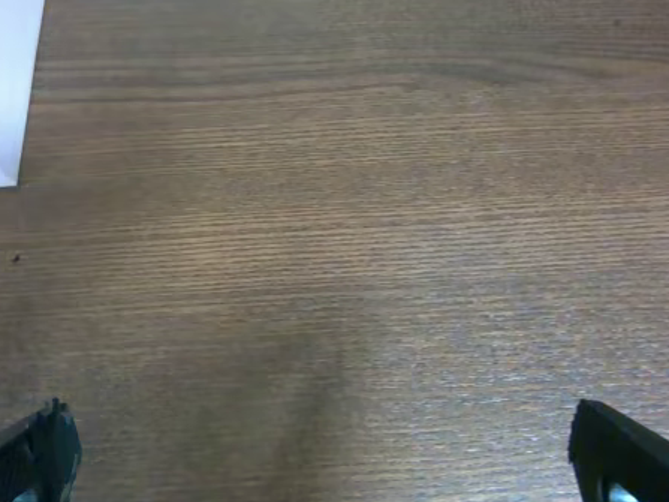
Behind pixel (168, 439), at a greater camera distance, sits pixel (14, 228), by 31 mm.
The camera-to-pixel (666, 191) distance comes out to 215 mm.
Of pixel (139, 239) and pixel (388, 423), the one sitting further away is pixel (139, 239).
